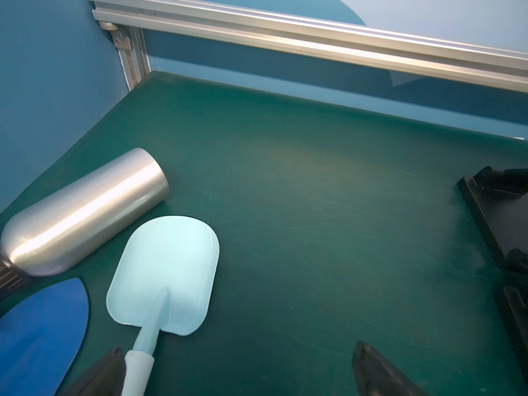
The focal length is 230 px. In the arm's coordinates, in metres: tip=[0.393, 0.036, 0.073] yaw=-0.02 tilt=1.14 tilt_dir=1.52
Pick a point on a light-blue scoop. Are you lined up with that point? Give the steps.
Light-blue scoop: pixel (164, 277)
Going straight down, the gripper lands at: (229, 375)
Gap right in the picture ≈ -0.050 m
Gap up in the picture ≈ 0.057 m
Picture right, in the arm's axes = (cos(yaw), sin(yaw)) = (cos(-0.02), sin(-0.02)) = (1.000, -0.020)
Picture up, in the arm's axes = (-sin(yaw), cos(yaw)) = (0.020, 1.000)
Move = gap right × picture right + gap up × picture up = -0.050 × (1.000, -0.020) + 0.057 × (0.020, 1.000) = (-0.049, 0.058) m
New position = tip + move = (0.393, 0.036) + (-0.049, 0.058) = (0.344, 0.094) m
Distance to move = √((-0.049)² + 0.058²) = 0.076 m
Lined up (within 0.02 m)? 0.076 ≥ 0.02, so no
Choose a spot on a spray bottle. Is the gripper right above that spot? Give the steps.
Spray bottle: pixel (83, 213)
Going straight down, the gripper lands at: (229, 375)
Gap right in the picture ≈ -0.111 m
Gap up in the picture ≈ 0.091 m
Picture right, in the arm's axes = (cos(yaw), sin(yaw)) = (cos(-0.02), sin(-0.02)) = (1.000, -0.020)
Picture up, in the arm's axes = (-sin(yaw), cos(yaw)) = (0.020, 1.000)
Move = gap right × picture right + gap up × picture up = -0.111 × (1.000, -0.020) + 0.091 × (0.020, 1.000) = (-0.109, 0.093) m
New position = tip + move = (0.393, 0.036) + (-0.109, 0.093) = (0.284, 0.129) m
Distance to move = √((-0.109)² + 0.093²) = 0.143 m
Lined up (within 0.02 m)? 0.143 ≥ 0.02, so no
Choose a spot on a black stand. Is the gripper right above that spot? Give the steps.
Black stand: pixel (501, 213)
Going straight down, the gripper lands at: (229, 375)
Gap right in the picture ≈ 0.281 m
Gap up in the picture ≈ 0.132 m
Picture right, in the arm's axes = (cos(yaw), sin(yaw)) = (cos(-0.02), sin(-0.02)) = (1.000, -0.020)
Picture up, in the arm's axes = (-sin(yaw), cos(yaw)) = (0.020, 1.000)
Move = gap right × picture right + gap up × picture up = 0.281 × (1.000, -0.020) + 0.132 × (0.020, 1.000) = (0.284, 0.126) m
New position = tip + move = (0.393, 0.036) + (0.284, 0.126) = (0.677, 0.162) m
Distance to move = √(0.284² + 0.126²) = 0.311 m
Lined up (within 0.02 m)? 0.311 ≥ 0.02, so no
